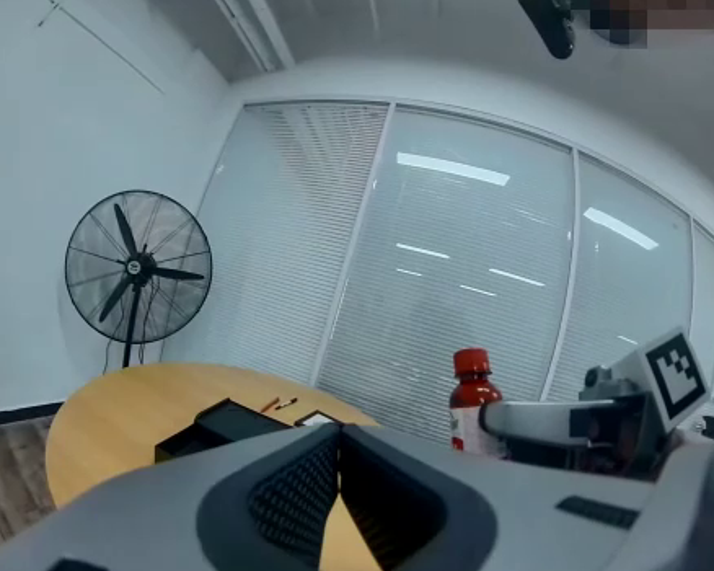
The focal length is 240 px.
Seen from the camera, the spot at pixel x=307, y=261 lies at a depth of 1.25 meters.
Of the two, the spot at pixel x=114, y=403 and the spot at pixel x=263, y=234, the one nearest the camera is the spot at pixel x=114, y=403.
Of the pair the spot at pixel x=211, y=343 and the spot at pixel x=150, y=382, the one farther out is the spot at pixel x=211, y=343.
